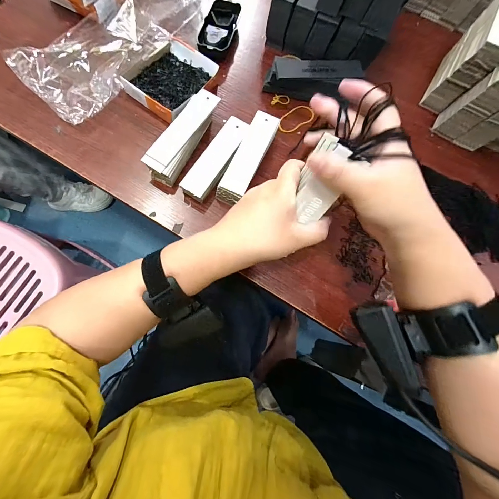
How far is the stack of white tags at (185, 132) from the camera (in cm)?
36.4
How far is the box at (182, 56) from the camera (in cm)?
39.5
